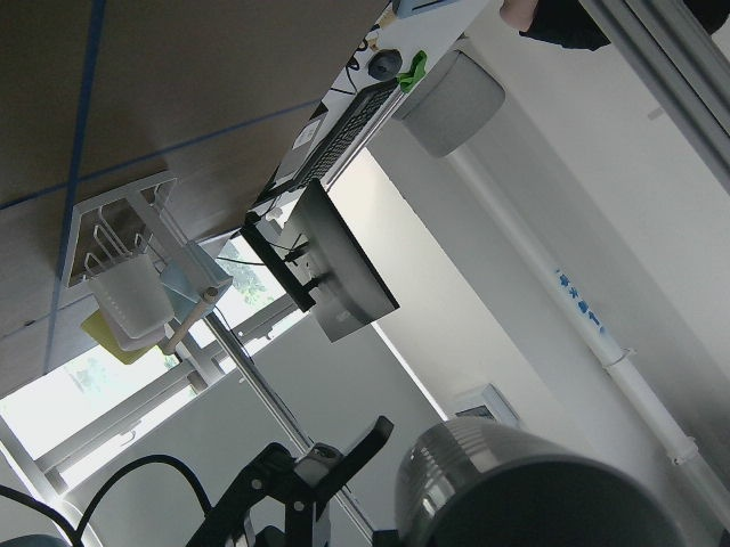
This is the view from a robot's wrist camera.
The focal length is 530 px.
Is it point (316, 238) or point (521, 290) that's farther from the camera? point (521, 290)
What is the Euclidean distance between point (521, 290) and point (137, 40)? around 2331 millimeters
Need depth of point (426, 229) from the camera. around 2464 millimeters
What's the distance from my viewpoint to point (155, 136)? around 591 millimeters
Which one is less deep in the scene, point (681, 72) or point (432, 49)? point (681, 72)
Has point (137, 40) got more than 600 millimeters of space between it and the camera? no
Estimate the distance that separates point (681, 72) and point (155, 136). around 538 millimeters
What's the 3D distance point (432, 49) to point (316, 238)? around 563 millimeters
